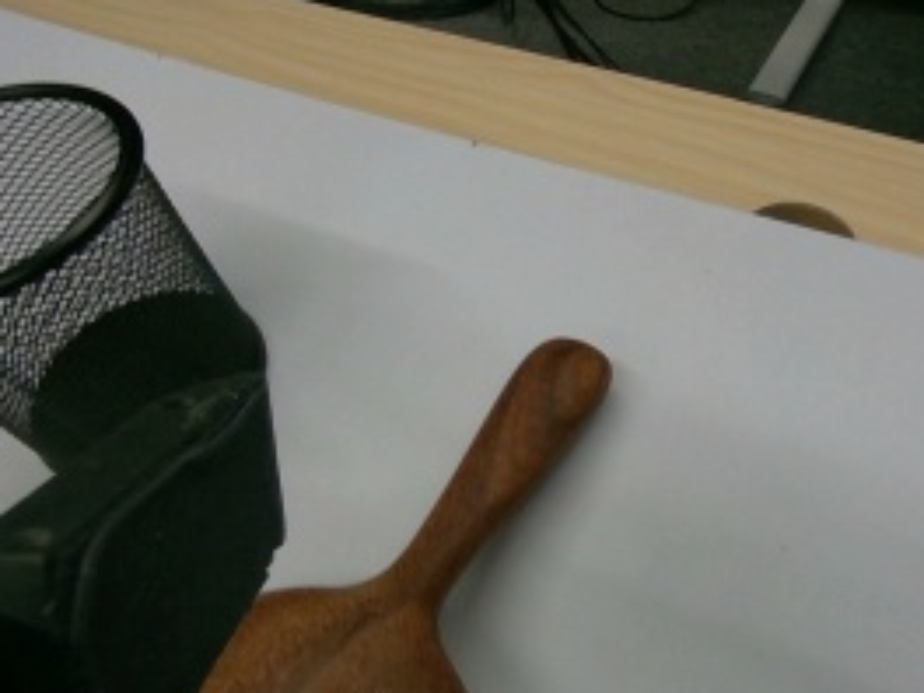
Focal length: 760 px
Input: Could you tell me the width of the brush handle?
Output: ~2.1 cm
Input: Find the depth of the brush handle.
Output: ~23.4 cm
